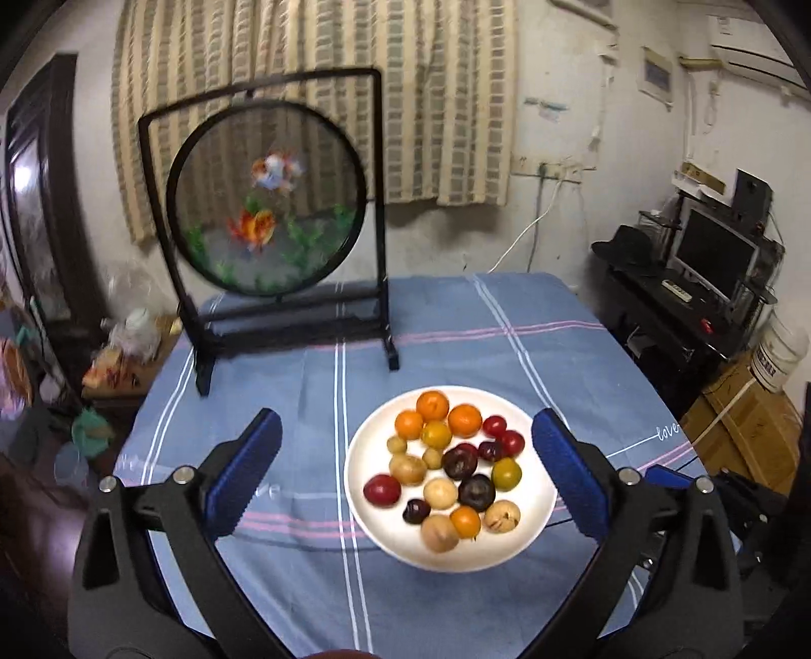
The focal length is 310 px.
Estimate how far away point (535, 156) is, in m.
0.985
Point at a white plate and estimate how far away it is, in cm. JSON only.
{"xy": [533, 495], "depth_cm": 30.9}
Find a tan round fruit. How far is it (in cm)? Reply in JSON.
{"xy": [440, 490], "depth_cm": 30.2}
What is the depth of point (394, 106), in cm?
77.0
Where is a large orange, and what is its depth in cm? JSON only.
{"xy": [466, 417], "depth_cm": 37.7}
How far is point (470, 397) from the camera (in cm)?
42.1
